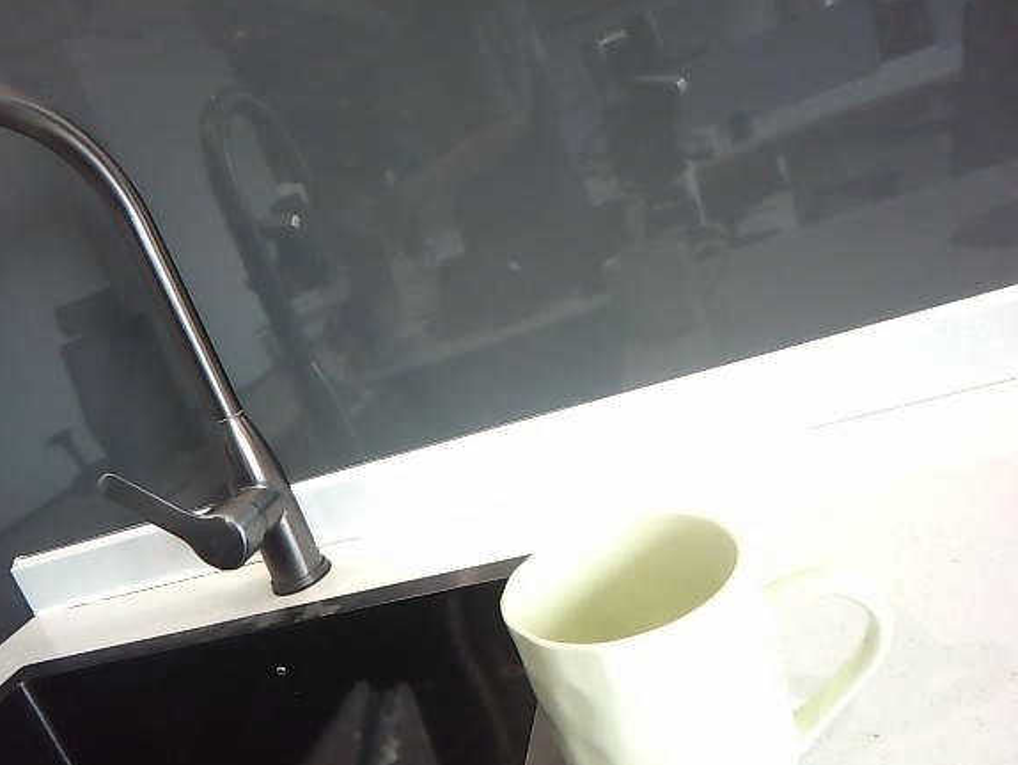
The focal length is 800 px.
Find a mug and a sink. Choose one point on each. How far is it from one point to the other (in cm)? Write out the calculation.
Mug: pixel (664, 666), depth: about 25.4 cm
Sink: pixel (240, 710), depth: about 56.5 cm
Offset across the image: about 25.4 cm
Depth offset = 56.5 - 25.4 = 31.1 cm
Total distance = sqrt(offset across the image^2 + depth offset^2) = sqrt(25.4^2 + 31.1^2) = 40.2 cm
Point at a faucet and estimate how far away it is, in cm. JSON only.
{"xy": [256, 460], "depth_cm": 60.5}
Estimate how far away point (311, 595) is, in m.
0.60
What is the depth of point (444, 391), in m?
0.64
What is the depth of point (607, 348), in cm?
59.8
